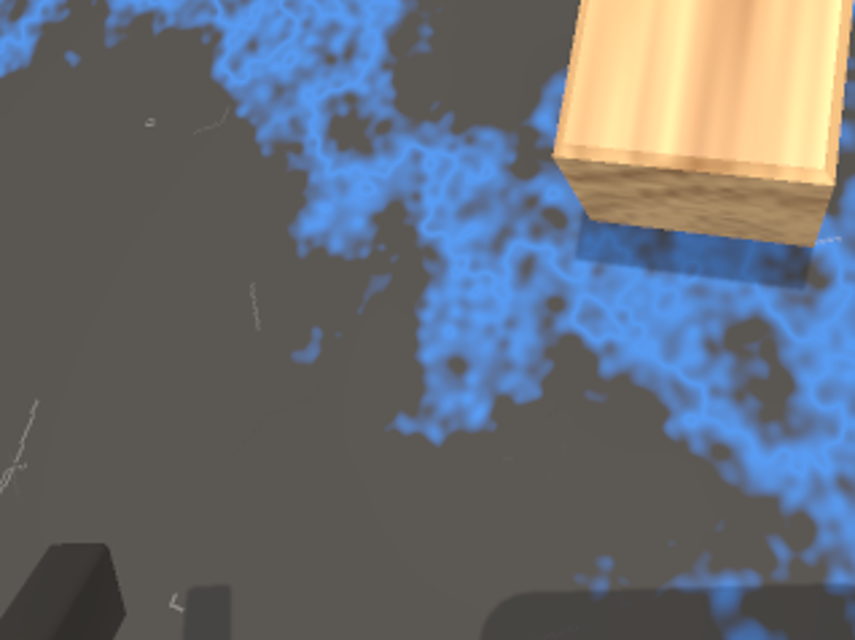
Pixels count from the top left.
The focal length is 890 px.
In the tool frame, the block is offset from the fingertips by 20 millimeters to the right, 54 millimeters up and 24 millimeters forward.
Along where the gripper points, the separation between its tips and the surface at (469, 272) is 48 millimeters.
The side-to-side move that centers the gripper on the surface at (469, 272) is 11 millimeters to the left.
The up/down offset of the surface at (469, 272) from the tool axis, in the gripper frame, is 16 millimeters up.
